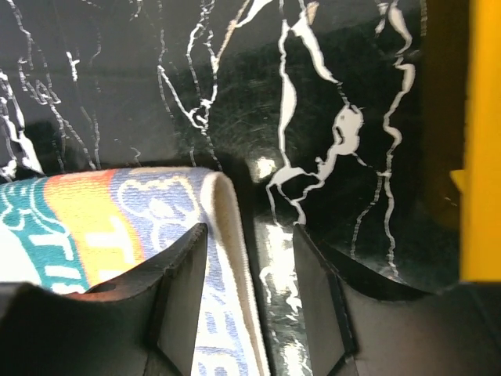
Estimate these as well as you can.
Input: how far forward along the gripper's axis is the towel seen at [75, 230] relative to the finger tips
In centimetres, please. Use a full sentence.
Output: Counting only the direction the gripper points, the towel is ahead of the jaw tips by 3.0 centimetres.
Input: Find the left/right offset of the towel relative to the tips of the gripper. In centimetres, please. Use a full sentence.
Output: To line the gripper up with the towel, it needs to move 11.7 centimetres left.
